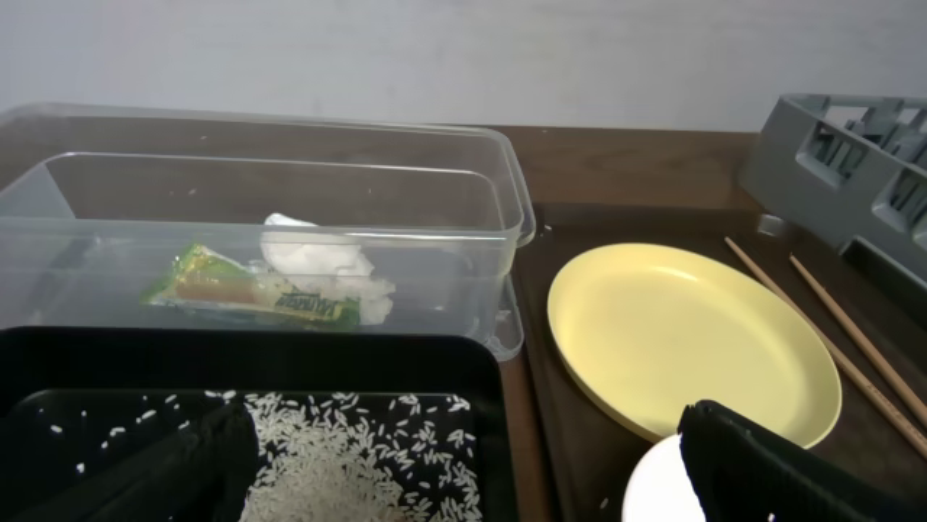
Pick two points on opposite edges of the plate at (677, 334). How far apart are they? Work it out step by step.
Real span ≈ 17.7 cm
Edge pixels: (555, 339), (826, 349)
Apparent span = √((826 − 555)² + (349 − 339)²) = 271 px
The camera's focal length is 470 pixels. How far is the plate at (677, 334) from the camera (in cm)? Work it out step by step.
Depth = focal length × real span ÷ apparent span = 470 × 17.7 ÷ 271 = 30.7 cm
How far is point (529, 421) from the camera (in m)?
0.267
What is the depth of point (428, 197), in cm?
35.7
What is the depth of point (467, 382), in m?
0.268
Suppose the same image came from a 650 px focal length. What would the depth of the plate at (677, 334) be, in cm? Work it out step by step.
Depth = focal length × real span ÷ apparent span = 650 × 17.7 ÷ 271 = 42.5 cm
